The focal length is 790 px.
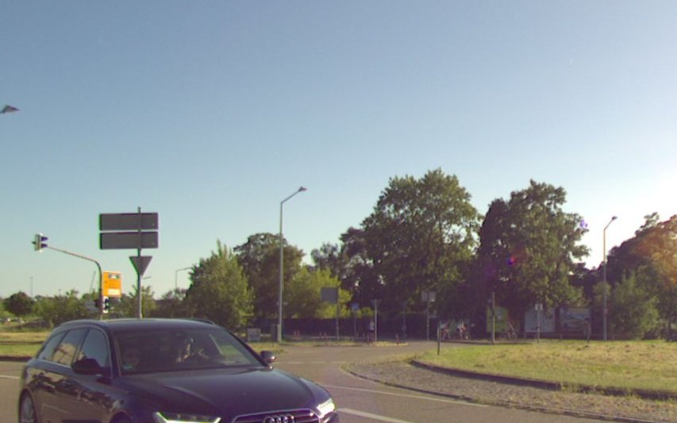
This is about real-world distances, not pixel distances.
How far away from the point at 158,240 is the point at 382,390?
13682 mm

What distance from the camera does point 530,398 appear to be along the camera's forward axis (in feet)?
42.4

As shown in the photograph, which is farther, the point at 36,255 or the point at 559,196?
the point at 559,196

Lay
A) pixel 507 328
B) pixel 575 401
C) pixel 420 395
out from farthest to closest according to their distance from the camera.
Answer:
pixel 507 328
pixel 420 395
pixel 575 401

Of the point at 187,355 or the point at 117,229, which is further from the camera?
the point at 117,229

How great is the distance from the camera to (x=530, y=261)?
241ft

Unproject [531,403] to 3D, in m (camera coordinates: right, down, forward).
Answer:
(3.09, 2.99, 12.24)

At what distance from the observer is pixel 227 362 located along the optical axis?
8.55 m

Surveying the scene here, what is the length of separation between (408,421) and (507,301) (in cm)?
6875

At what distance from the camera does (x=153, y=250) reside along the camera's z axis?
27.4 m

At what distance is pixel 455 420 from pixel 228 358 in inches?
154

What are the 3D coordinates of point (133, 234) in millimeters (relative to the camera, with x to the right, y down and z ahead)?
(-6770, 816, 27444)

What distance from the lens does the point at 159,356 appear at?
9104mm

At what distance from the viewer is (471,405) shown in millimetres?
12779

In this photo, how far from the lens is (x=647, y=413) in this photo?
34.6 ft

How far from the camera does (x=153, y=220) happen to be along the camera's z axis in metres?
27.5

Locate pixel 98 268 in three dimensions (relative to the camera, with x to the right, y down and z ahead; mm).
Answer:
(-14705, 3550, 50775)

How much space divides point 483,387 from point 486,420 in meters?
4.38

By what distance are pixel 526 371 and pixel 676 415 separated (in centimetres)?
737

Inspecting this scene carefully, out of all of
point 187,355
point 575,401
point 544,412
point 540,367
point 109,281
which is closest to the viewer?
point 187,355

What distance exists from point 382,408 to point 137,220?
1683 cm

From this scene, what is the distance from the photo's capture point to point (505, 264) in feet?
250

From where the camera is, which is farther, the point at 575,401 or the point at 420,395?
the point at 420,395
